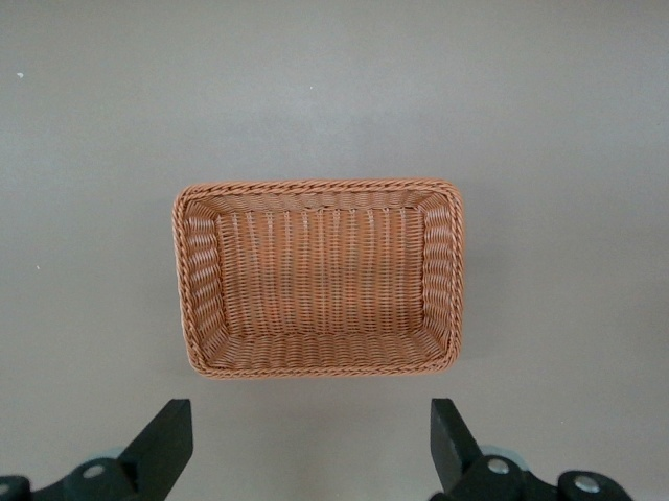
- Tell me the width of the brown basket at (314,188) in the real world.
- ~241mm
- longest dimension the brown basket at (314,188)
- ~339mm
